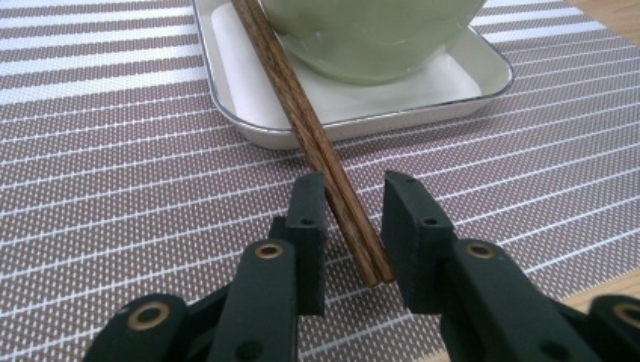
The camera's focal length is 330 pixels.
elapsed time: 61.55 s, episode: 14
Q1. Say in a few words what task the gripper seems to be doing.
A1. Picking up or placing chopsticks

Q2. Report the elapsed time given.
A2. The elapsed time is 61.55 s.

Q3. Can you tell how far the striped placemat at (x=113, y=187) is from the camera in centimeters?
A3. about 12.7 cm

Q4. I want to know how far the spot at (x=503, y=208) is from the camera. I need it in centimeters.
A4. about 13.8 cm

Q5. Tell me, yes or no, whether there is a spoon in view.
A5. No, no spoon is visible.

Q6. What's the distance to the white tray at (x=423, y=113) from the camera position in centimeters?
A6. about 14.9 cm

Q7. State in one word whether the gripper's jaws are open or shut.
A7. Open

